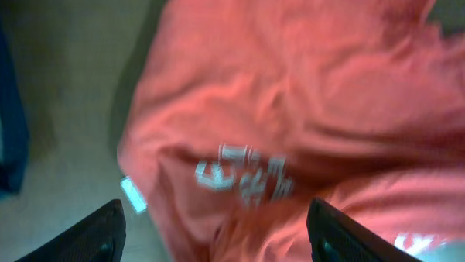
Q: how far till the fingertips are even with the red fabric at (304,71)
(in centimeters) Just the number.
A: 16.9
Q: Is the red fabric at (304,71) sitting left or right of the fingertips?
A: right
